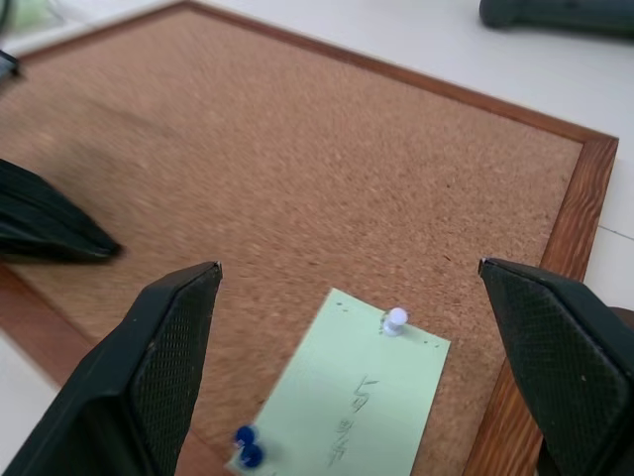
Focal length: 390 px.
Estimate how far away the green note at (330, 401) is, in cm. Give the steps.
Actual span ≈ 5.0 cm
Edges: (280, 378), (419, 443)
Apparent span = √((419 - 280)² + (443 - 378)²) = 153 px
Distance from the camera = focal length · actual span / apparent span = 390 · 5.0 / 153 = 12.7 cm
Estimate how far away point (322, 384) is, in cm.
13.7
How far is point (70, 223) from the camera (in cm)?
16.2
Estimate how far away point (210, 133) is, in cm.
23.4
